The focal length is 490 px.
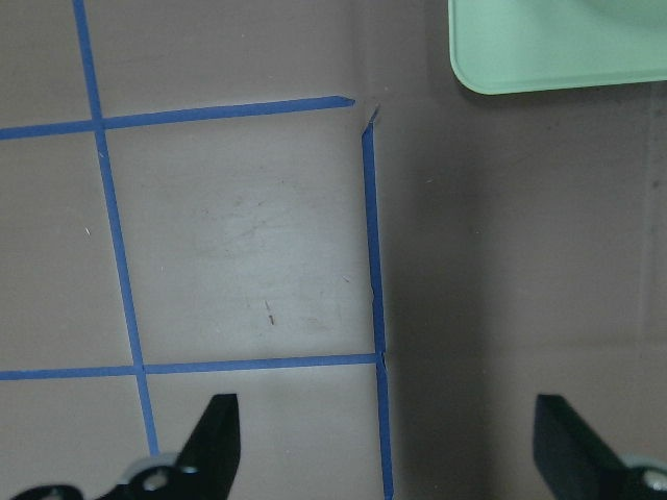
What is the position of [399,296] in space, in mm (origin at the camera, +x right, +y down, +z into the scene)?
(54, 44, 458)

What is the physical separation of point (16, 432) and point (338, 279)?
387 millimetres

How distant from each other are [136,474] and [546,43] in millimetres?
427

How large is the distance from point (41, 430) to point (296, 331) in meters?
0.300

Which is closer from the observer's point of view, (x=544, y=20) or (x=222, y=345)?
(x=544, y=20)

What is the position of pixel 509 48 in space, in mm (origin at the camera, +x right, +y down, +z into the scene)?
(138, -167, 404)

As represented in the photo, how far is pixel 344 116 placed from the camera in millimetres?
426

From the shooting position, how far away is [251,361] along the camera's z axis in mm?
481

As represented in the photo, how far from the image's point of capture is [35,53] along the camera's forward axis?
0.431 metres

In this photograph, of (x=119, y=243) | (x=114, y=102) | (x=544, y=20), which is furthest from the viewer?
(x=119, y=243)

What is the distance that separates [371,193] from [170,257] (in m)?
0.200

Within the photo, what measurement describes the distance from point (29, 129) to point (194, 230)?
0.176 m

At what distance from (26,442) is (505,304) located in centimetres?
51.8

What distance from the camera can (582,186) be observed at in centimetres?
42.6

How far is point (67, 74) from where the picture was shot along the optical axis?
17.05 inches

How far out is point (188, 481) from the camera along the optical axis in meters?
0.097

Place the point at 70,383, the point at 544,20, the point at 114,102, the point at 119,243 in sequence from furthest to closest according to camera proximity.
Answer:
the point at 70,383 > the point at 119,243 > the point at 114,102 > the point at 544,20

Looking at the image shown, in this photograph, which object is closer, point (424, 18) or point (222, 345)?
point (424, 18)

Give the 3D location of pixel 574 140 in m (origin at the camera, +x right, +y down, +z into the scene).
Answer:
(0.200, -0.094, 0.418)

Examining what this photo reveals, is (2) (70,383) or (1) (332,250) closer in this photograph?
(1) (332,250)

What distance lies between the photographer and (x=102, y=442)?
513 millimetres

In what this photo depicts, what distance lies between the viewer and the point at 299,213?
1.464ft

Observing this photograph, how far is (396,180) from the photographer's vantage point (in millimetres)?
435
